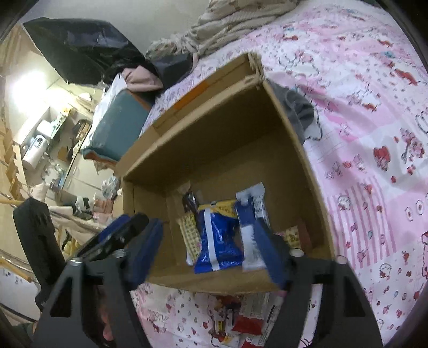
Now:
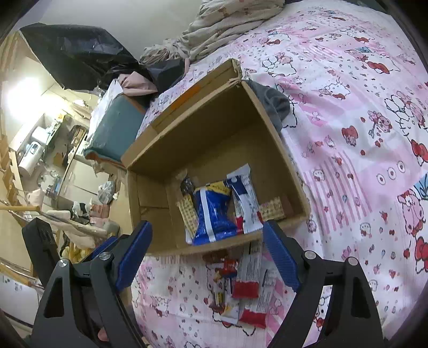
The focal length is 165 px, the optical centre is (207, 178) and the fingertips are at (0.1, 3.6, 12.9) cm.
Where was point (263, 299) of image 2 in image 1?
[266, 335]
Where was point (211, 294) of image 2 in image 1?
[211, 320]
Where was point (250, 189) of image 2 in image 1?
[264, 215]
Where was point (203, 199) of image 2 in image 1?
[207, 221]
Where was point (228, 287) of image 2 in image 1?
[230, 317]
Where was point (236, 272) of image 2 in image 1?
[239, 305]
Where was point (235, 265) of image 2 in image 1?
[239, 297]
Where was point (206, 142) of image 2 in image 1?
[214, 152]
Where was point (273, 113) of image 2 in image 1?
[295, 120]
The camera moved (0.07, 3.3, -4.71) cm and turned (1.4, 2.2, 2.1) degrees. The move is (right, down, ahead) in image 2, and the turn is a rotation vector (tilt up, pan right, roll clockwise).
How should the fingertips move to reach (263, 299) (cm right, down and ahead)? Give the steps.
In image 1: (266, 335)
Lens distortion: too large to triangulate
Estimated depth ≈ 17.2 cm
Right of the camera ≈ 7.7 cm
Down from the camera ≈ 16.7 cm
From the fingertips = (right, down, depth) - fingertips = (7.7, 16.7, 17.2) - (0.1, 3.6, 12.9) = (7.6, 13.1, 4.3) cm
Between the fingers? no
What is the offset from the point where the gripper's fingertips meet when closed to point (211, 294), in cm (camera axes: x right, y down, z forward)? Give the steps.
In image 1: (211, 320)
Lens distortion: too large to triangulate
Estimated depth ≈ 23.7 cm
Right of the camera ≈ 0.7 cm
Down from the camera ≈ 20.4 cm
From the fingertips = (right, down, depth) - fingertips = (0.7, 20.4, 23.7) - (0.1, 3.6, 12.9) = (0.6, 16.8, 10.8) cm
Between the fingers? no
